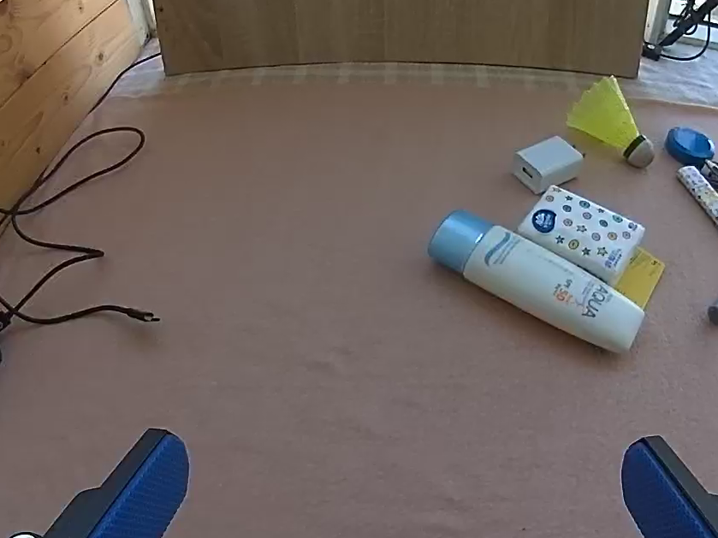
Q1. Sanity check: how long is the white sunscreen bottle at pixel (500,262) really? Tell me briefly.
A1. Somewhere around 14.3 cm.

Q2. Which is nearer in depth, the yellow shuttlecock at pixel (600,111) or the white sunscreen bottle at pixel (500,262)? Tell me briefly.
A2. It's the white sunscreen bottle.

